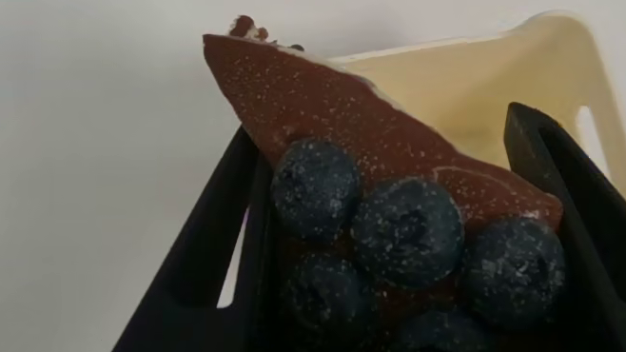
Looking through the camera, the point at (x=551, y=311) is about 94 mm away.
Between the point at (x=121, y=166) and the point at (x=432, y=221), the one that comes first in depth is the point at (x=432, y=221).
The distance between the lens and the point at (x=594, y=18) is 330 mm.
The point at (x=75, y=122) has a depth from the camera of 336 mm.
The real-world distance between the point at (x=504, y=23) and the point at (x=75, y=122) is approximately 242 mm.
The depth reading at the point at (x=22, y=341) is 314 mm.
